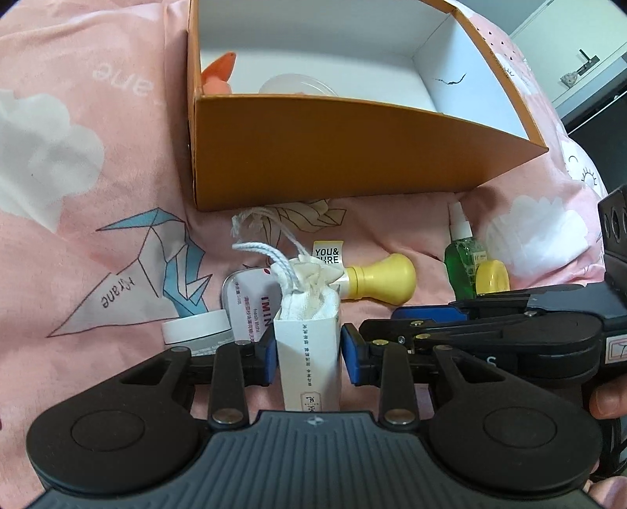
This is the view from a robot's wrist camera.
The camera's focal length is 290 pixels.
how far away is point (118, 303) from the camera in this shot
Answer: Roughly 11.7 cm
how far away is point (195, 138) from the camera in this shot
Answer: Roughly 11.0 cm
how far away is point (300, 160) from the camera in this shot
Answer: Roughly 15.6 cm
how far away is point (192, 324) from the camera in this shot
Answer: Roughly 14.4 cm
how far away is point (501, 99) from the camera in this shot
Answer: Roughly 22.5 cm
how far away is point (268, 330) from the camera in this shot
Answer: Roughly 13.1 cm
